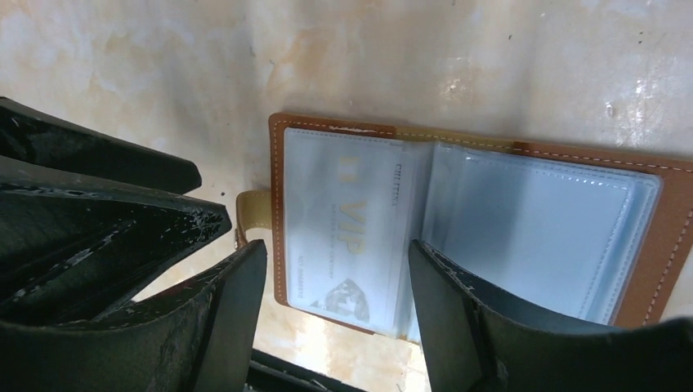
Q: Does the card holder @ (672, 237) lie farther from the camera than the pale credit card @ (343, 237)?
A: No
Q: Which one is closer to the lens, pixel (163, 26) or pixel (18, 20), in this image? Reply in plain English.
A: The closer one is pixel (163, 26).
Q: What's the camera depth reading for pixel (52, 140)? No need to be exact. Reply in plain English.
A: Pixel (52, 140) sits about 0.13 m away.
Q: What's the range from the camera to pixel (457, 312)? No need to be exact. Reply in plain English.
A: Somewhere near 0.09 m.
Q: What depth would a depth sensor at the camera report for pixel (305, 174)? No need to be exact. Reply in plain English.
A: Its depth is about 0.16 m.
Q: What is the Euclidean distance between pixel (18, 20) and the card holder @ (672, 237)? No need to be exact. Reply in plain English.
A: They're about 0.34 m apart.
